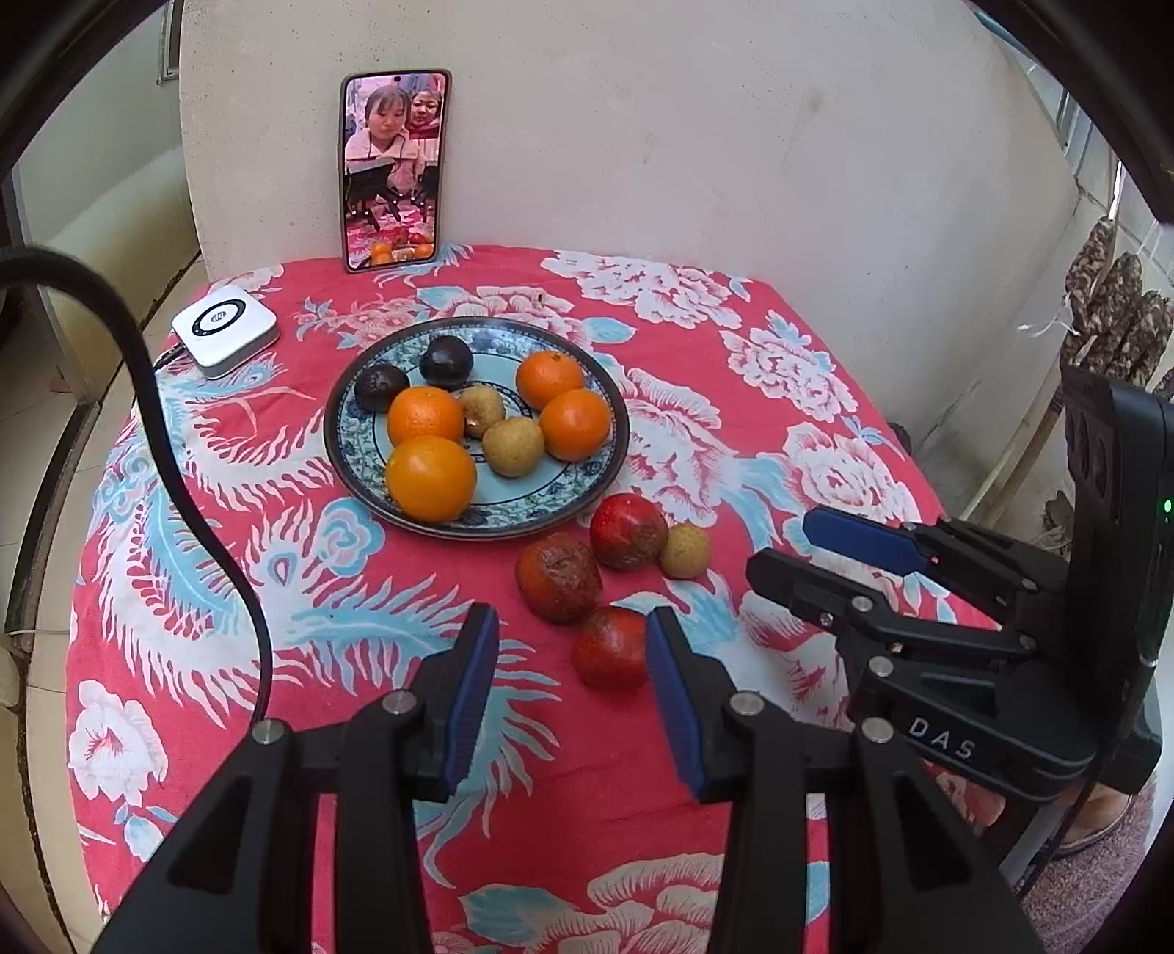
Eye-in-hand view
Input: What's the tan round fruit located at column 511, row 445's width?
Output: 25 mm
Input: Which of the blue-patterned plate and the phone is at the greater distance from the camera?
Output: the phone
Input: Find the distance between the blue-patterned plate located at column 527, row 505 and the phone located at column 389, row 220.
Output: 251 mm
